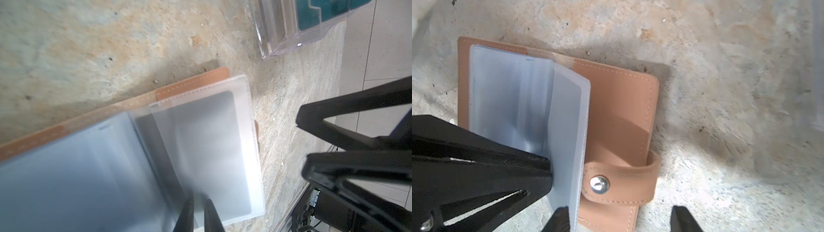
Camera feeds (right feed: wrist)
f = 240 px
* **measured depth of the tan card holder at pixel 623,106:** 141mm.
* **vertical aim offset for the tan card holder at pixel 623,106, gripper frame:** Up 12mm.
